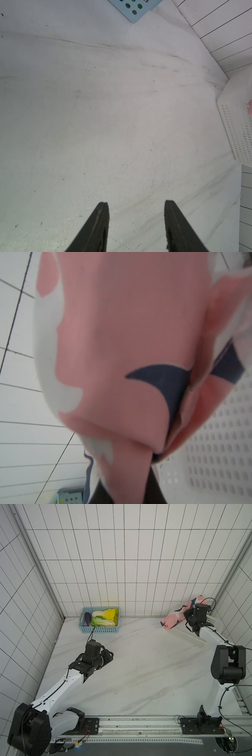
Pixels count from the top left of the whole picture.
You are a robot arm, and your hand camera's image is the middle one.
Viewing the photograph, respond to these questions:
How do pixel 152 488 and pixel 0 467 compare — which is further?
pixel 0 467

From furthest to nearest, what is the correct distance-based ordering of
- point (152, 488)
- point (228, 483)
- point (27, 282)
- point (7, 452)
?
point (7, 452)
point (228, 483)
point (27, 282)
point (152, 488)

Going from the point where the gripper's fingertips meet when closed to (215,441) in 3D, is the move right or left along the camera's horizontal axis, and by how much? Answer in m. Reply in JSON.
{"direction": "right", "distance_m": 0.143}

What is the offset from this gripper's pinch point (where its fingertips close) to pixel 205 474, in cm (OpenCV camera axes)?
(12.6, 9.4, 13.0)

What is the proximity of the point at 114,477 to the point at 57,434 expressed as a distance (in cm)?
31.2

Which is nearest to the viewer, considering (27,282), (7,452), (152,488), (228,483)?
(152,488)

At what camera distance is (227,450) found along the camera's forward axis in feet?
0.692

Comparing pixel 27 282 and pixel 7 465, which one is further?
pixel 7 465

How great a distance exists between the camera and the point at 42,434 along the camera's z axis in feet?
1.008

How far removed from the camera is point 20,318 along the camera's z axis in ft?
0.617

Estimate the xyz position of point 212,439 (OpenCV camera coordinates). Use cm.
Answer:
(14.4, 9.5, 23.0)

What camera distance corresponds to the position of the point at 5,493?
36.2 cm

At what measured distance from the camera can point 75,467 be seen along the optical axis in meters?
0.408

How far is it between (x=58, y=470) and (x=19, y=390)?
0.856ft

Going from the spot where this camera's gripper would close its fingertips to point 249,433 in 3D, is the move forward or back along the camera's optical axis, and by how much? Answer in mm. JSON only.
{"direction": "forward", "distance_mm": 100}

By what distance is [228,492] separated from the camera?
19.8cm

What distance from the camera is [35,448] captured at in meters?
0.320

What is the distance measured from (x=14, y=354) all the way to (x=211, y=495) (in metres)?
0.355

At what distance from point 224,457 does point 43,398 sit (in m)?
0.317

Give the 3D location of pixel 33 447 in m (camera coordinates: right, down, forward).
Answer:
(-0.204, 0.143, 0.318)

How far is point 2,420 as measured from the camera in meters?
0.259

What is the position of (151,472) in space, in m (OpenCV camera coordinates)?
(0.011, 0.040, 0.064)

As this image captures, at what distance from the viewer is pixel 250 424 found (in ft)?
0.647

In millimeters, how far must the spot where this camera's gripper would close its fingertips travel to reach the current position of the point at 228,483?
201

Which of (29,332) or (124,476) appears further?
(29,332)

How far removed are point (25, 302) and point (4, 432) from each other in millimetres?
233
